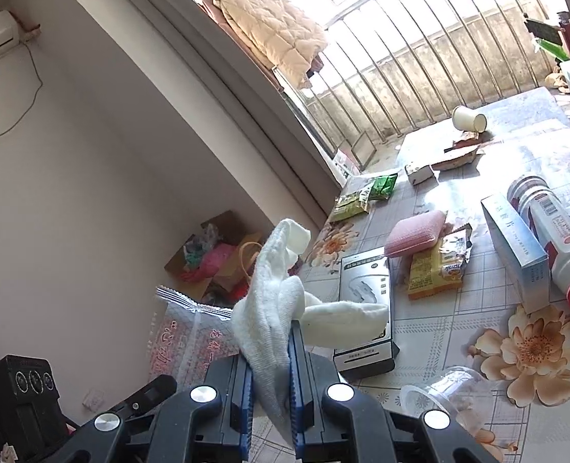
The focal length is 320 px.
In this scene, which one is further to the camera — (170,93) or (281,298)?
(170,93)

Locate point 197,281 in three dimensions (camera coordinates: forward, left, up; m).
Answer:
(1.458, 0.420, -0.239)

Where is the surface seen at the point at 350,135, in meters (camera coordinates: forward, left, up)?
(2.546, -0.561, 0.821)

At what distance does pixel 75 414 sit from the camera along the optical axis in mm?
1137

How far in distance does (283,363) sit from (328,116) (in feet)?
8.732

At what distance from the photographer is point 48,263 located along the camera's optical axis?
1.233 metres

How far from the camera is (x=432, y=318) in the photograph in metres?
0.338

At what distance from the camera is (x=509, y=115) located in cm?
62.7

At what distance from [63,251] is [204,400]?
64.58 inches

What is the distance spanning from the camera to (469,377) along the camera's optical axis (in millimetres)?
245

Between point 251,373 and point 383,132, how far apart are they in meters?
2.574

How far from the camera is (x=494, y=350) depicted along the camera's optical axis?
24.7 cm

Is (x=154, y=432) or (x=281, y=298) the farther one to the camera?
(x=281, y=298)

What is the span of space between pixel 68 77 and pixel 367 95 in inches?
81.22

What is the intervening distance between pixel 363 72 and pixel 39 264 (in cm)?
241.2

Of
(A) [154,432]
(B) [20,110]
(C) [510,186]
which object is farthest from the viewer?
(B) [20,110]

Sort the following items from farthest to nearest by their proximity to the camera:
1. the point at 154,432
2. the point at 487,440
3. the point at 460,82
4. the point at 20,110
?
the point at 460,82
the point at 20,110
the point at 487,440
the point at 154,432

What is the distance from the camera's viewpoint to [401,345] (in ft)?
1.109

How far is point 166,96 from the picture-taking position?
3.962 ft

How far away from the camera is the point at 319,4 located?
1.896m

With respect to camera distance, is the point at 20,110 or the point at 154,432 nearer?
the point at 154,432

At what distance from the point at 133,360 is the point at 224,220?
895mm

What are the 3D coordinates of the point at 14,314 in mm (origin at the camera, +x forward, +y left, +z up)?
(1060, 1311, -372)
